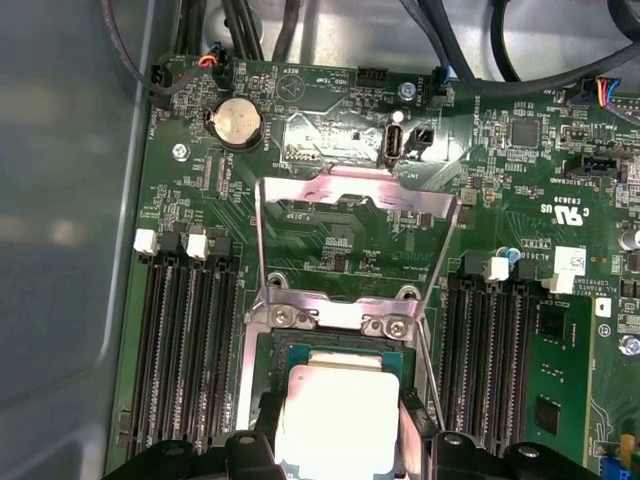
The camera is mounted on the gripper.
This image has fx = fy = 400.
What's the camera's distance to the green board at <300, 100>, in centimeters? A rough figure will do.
Maybe 17 centimeters.
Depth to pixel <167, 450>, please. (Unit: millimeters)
I'd say 98 millimeters.
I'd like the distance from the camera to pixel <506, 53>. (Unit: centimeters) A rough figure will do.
18 centimeters, roughly.
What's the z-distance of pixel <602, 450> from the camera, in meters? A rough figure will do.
Pixel <602, 450> sits about 0.16 meters away.
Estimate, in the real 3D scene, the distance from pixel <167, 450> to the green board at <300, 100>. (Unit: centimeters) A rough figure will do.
Somewhere around 14 centimeters.
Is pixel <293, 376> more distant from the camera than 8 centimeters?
yes
